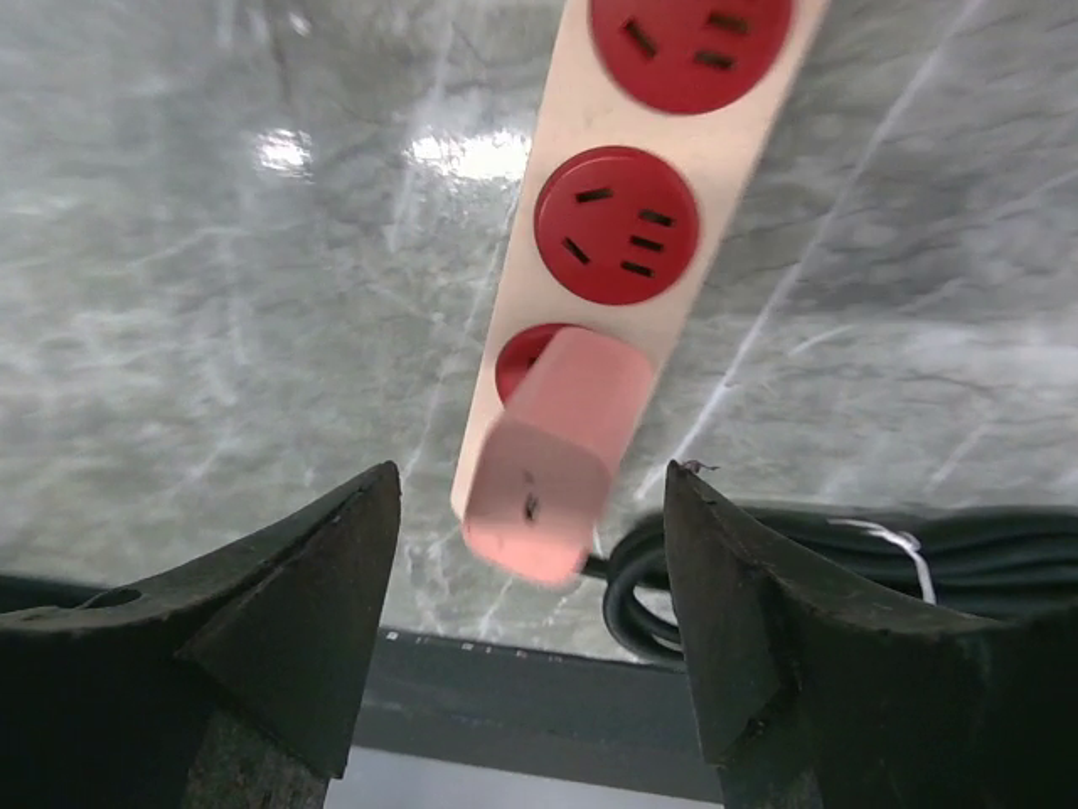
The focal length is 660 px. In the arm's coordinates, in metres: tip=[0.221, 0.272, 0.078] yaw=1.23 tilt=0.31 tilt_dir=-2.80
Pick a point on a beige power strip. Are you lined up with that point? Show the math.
Beige power strip: pixel (585, 113)
Going straight down, the gripper lands at: (528, 483)
Gap right in the picture ≈ 0.006 m
Gap up in the picture ≈ 0.071 m
Picture right, in the arm's axes = (cos(yaw), sin(yaw)) = (cos(1.23), sin(1.23)) = (0.334, 0.942)
Picture up, in the arm's axes = (-sin(yaw), cos(yaw)) = (-0.942, 0.334)
Move = gap right * picture right + gap up * picture up = 0.006 * (0.334, 0.942) + 0.071 * (-0.942, 0.334) = (-0.065, 0.029) m
New position = tip + move = (0.221, 0.272) + (-0.065, 0.029) = (0.156, 0.301) m
Length of the move = sqrt((-0.065)^2 + 0.029^2) = 0.071 m
Lined up (within 0.02 m)? 0.071 >= 0.02, so no
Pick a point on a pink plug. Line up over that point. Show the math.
Pink plug: pixel (551, 454)
Going straight down, the gripper lands at: (528, 483)
Gap right in the picture ≈ 0.008 m
Gap up in the picture ≈ 0.018 m
Picture right, in the arm's axes = (cos(yaw), sin(yaw)) = (cos(1.23), sin(1.23)) = (0.334, 0.942)
Picture up, in the arm's axes = (-sin(yaw), cos(yaw)) = (-0.942, 0.334)
Move = gap right * picture right + gap up * picture up = 0.008 * (0.334, 0.942) + 0.018 * (-0.942, 0.334) = (-0.014, 0.014) m
New position = tip + move = (0.221, 0.272) + (-0.014, 0.014) = (0.207, 0.286) m
Length of the move = sqrt((-0.014)^2 + 0.014^2) = 0.01980 m
Lined up before the move (within 0.02 m)? 0.01980 < 0.02, so yes
